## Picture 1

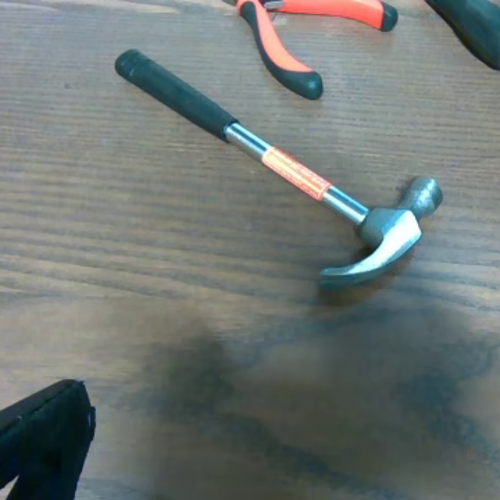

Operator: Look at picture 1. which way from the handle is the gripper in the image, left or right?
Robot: right
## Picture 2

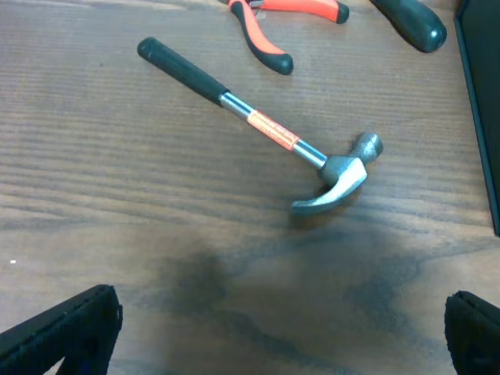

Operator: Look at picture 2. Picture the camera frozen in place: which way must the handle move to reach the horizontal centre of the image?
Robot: right
